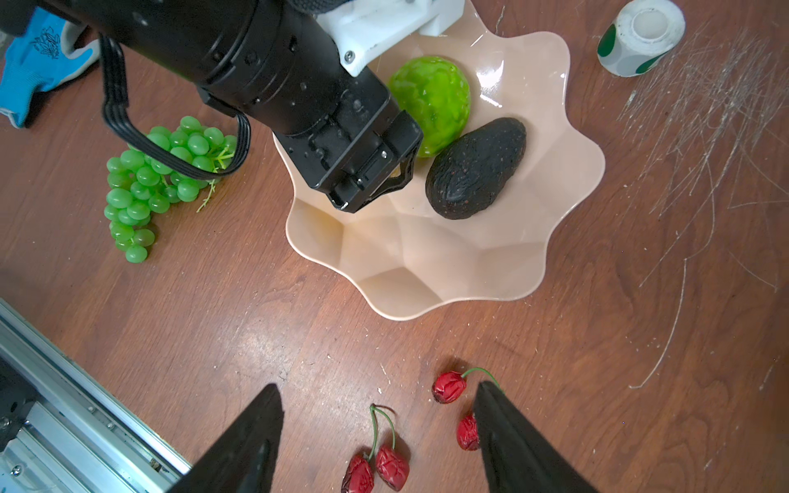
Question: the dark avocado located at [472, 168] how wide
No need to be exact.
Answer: 5 cm

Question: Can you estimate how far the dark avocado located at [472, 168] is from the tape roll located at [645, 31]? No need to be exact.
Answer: 21 cm

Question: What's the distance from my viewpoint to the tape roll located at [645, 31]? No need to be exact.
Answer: 25 cm

